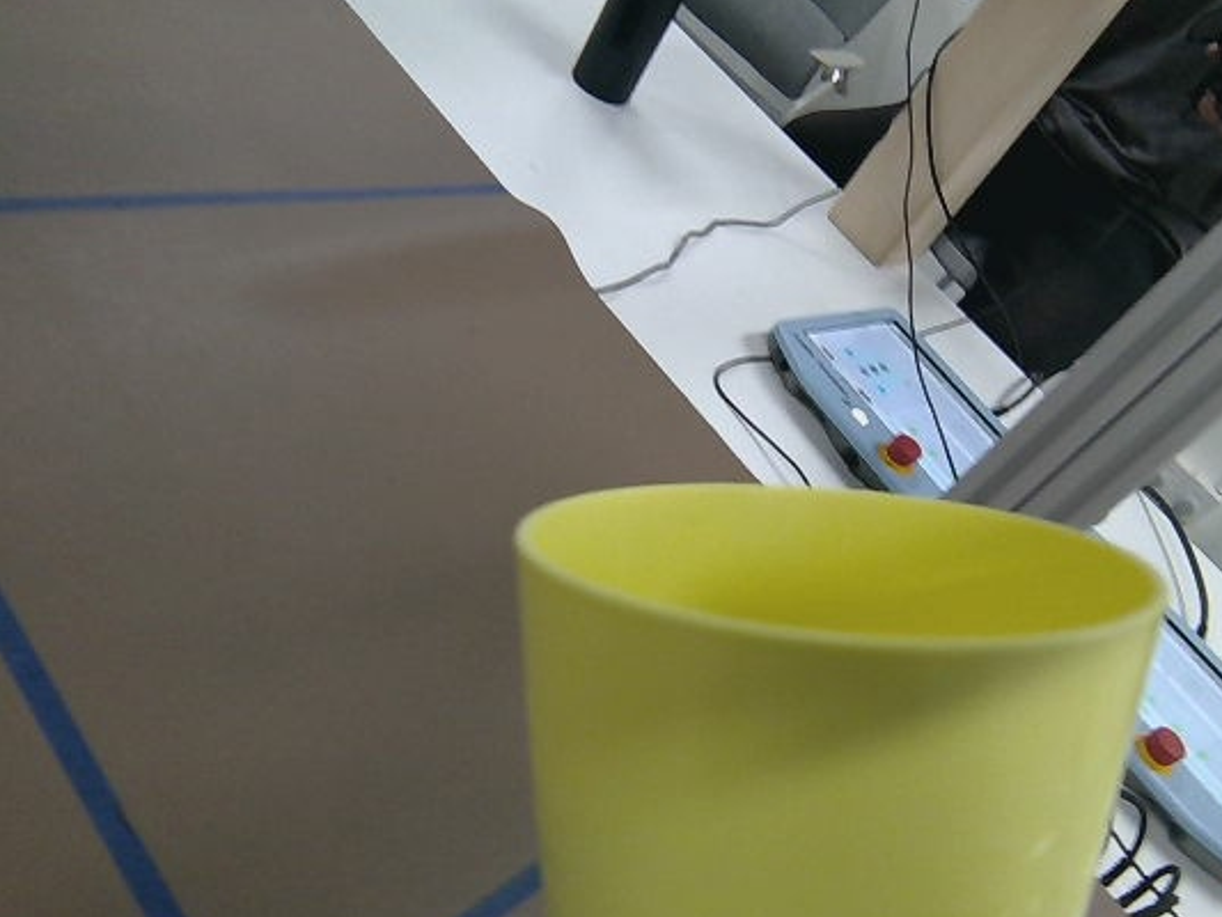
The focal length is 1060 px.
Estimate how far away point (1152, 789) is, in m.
0.797
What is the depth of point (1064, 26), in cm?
106.6
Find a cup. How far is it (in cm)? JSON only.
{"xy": [828, 711], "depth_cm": 12.0}
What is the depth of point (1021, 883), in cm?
12.9
